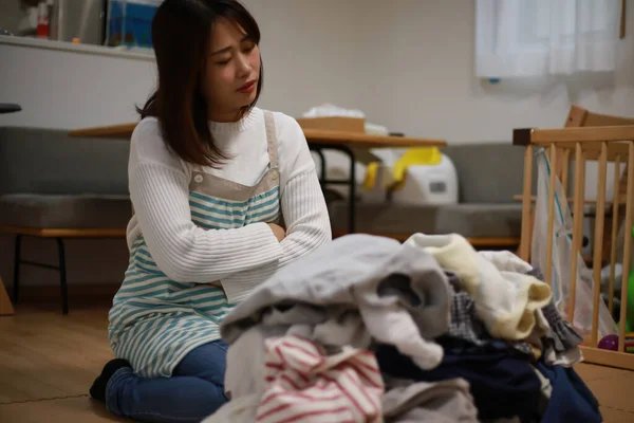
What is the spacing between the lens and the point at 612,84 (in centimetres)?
350

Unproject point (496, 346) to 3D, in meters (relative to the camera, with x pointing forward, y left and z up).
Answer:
(1.07, -0.24, -0.18)

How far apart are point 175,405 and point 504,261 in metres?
0.61

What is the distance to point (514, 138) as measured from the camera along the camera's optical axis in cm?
241

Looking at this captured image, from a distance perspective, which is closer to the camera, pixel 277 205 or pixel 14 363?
pixel 277 205

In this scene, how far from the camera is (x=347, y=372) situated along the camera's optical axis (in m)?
0.95

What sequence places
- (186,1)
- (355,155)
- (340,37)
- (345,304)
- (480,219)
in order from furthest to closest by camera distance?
(340,37) > (355,155) > (480,219) > (186,1) > (345,304)

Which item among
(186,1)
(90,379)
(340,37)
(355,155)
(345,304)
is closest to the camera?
(345,304)

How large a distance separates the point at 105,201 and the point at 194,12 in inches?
71.0

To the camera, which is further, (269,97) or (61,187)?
(269,97)

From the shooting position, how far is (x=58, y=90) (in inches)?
143

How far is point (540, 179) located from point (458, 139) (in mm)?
1783

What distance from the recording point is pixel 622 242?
9.69 ft

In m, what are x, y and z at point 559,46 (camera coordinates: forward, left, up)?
(3.59, -1.09, 0.74)

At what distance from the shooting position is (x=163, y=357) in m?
1.45

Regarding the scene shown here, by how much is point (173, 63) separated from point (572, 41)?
8.23 feet

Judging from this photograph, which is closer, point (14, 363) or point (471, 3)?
point (14, 363)

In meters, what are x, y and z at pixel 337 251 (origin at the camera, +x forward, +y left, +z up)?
(1.07, -0.03, -0.05)

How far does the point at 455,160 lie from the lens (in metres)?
4.02

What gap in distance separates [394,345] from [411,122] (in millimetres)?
3579

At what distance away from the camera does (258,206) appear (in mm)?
1600

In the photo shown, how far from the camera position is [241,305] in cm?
107

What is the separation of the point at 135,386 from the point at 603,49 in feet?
8.92
